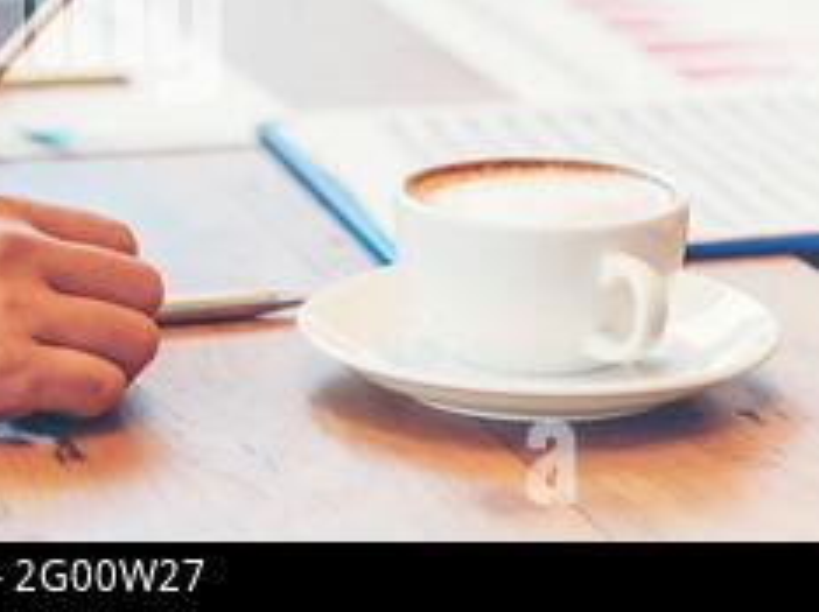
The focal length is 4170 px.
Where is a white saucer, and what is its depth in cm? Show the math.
Position in the image: (589, 396)
Opposite edges: (302, 330), (768, 358)
Size in pixels = √((768 - 302)² + (358 - 330)²) = 467 px
Actual size ≈ 14.7 cm
Distance = focal length · actual size / size in pixels = 4170 · 14.7 / 467 = 131.3 cm
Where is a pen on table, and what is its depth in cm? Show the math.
Position in the image: (225, 309)
Opposite edges: (159, 316), (302, 299)
Size in pixels = √((302 - 159)² + (316 - 299)²) = 144 px
Actual size ≈ 4.9 cm
Distance = focal length · actual size / size in pixels = 4170 · 4.9 / 144 = 141.9 cm
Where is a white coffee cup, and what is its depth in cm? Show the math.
Position in the image: (540, 260)
Opposite edges: (400, 253), (680, 267)
Size in pixels = √((680 - 400)² + (267 - 253)²) = 280 px
Actual size ≈ 8.6 cm
Distance = focal length · actual size / size in pixels = 4170 · 8.6 / 280 = 128.1 cm
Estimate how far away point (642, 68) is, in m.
1.685
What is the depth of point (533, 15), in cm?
179.0
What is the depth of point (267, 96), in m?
1.679
